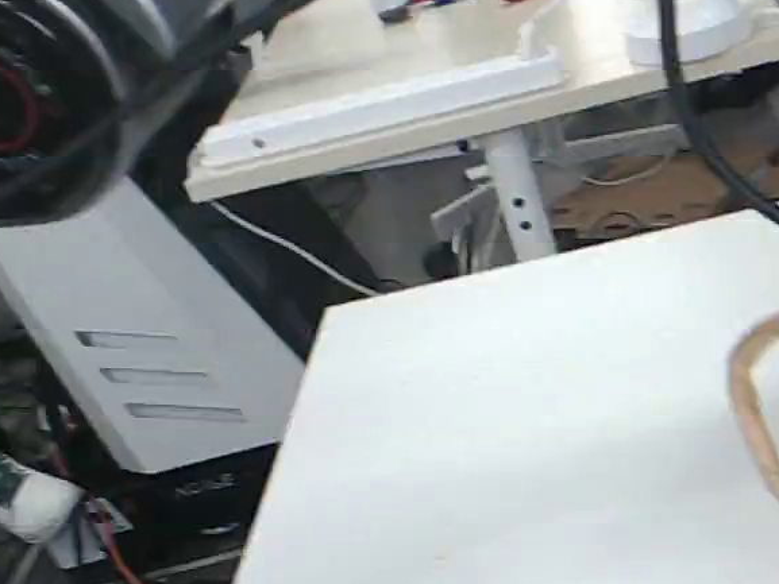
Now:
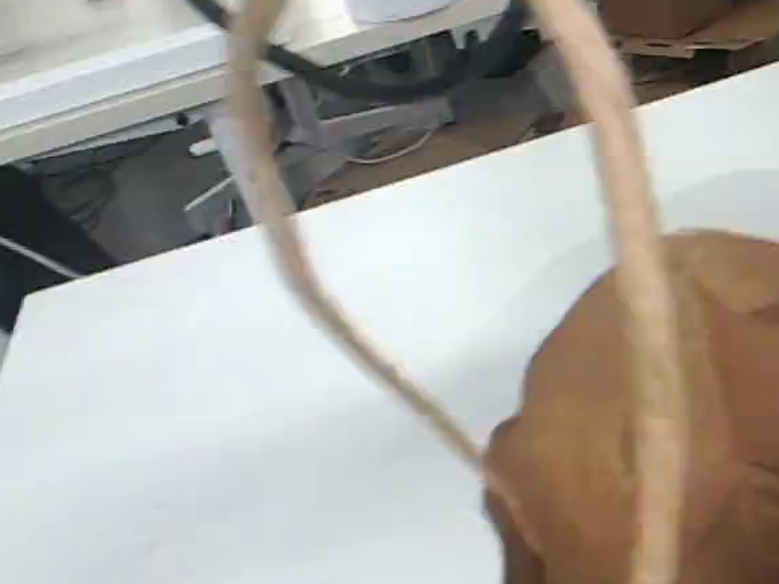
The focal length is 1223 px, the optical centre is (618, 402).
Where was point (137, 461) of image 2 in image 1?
[431, 475]
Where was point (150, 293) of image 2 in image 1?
[441, 315]
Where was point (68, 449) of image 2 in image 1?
[368, 456]
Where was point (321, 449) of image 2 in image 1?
[603, 484]
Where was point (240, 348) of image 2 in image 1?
[525, 377]
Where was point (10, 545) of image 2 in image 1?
[318, 540]
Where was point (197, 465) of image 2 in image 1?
[487, 486]
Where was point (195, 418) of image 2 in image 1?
[483, 440]
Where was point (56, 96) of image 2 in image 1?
[349, 117]
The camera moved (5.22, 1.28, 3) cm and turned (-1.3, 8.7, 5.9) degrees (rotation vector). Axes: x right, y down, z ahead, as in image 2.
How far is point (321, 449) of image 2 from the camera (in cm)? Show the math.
In image 1: (603, 484)
Lens distortion: small
With the camera's turn undone = (603, 484) rotated by (1.3, -8.7, -5.9) degrees = (423, 468)
Disparity in x = 423 − 321 = 102 px
Pixels from centre = 423 − 618 = -195 px
Depth = (focal length × move right − pixels from centre × move ahead) ÷ disparity = (1223 × 5.22 − (-195) × 3) ÷ 102 = (6384.06 − (-585)) ÷ 102 = 6969.06 ÷ 102 = 68.3 cm
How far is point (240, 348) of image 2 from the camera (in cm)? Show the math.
In image 1: (525, 377)
Lens distortion: small
With the camera's turn undone = (525, 377) rotated by (1.3, -8.7, -5.9) degrees = (331, 368)
Disparity in x = 331 − 240 = 91 px
Pixels from centre = 331 − 618 = -287 px
Depth = (focal length × move right − pixels from centre × move ahead) ÷ disparity = (1223 × 5.22 − (-287) × 3) ÷ 91 = (6384.06 − (-861)) ÷ 91 = 7245.06 ÷ 91 = 79.6 cm
